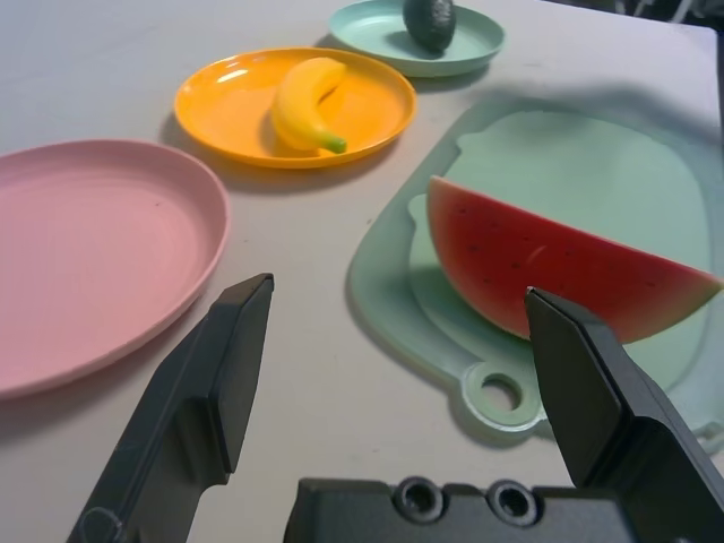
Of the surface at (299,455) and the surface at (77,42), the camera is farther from the surface at (77,42).
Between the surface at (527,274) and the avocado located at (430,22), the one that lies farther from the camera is the avocado located at (430,22).
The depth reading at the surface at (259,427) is 20.2 centimeters.
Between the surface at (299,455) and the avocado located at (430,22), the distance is 47.4 centimeters.
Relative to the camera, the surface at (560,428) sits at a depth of 10.2 centimeters.
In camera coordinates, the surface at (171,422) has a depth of 7.5 centimeters.
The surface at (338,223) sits 29.8 centimeters from the camera.
